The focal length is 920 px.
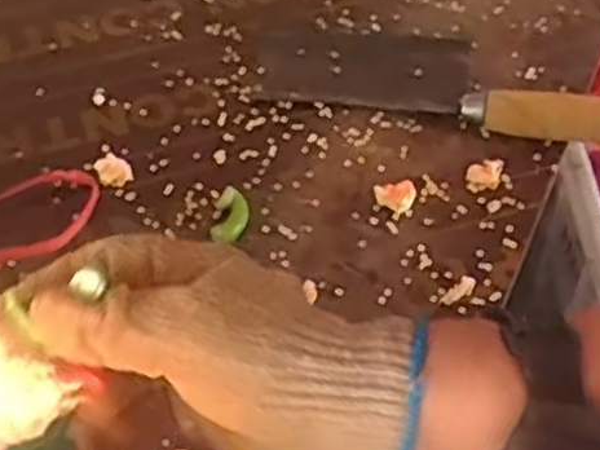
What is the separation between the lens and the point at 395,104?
63.1 cm

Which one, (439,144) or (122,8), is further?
(122,8)

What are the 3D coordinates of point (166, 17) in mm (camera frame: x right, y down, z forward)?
(-100, -155, 699)

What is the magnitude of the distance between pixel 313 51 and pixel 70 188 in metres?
0.20

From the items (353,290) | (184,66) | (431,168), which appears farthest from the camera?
(184,66)

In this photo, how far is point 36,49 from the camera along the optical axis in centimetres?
68.2

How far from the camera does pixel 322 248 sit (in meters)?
0.56

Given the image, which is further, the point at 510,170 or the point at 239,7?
the point at 239,7

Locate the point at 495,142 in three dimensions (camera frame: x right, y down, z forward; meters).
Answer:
(0.132, -0.055, 0.619)

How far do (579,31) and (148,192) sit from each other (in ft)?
1.14

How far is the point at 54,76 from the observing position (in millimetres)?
662

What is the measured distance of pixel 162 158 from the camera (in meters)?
0.61

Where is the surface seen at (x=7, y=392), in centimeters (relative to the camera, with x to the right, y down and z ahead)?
(-10.5, 6.0, 33.5)

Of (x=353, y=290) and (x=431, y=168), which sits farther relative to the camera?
(x=431, y=168)

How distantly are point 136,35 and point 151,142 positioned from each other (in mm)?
108

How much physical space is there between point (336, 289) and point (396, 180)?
0.305 ft

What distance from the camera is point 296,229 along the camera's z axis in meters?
0.57

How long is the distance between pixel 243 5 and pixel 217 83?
8.4cm

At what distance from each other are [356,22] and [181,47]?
0.13m

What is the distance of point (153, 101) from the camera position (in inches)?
25.34

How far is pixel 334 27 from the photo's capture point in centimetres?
69.4

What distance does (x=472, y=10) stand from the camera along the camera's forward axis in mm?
700

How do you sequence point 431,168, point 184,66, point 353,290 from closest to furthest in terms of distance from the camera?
point 353,290 → point 431,168 → point 184,66
